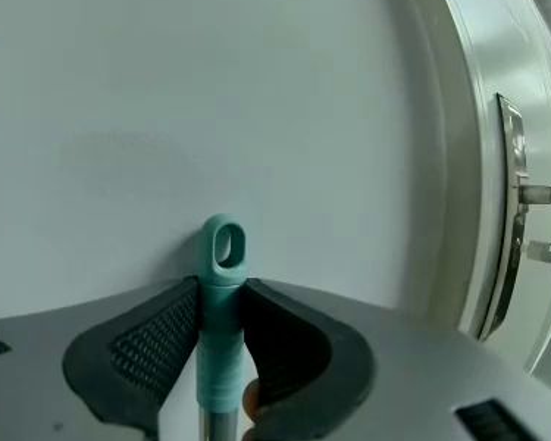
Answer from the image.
- Estimate the distance between the camera and the point at (313, 135). Give it in inches. Format: JSON
- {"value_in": 5.1}
- Give me the depth of the point at (234, 325). Give it in inches. Format: JSON
- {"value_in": 4.5}
- Next: the point at (316, 88) or the point at (46, 162), which is closer to the camera? Format: JSON
- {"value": "point at (46, 162)"}
- The point at (130, 127) and the point at (368, 274): which is further from the camera? Format: JSON
- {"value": "point at (368, 274)"}
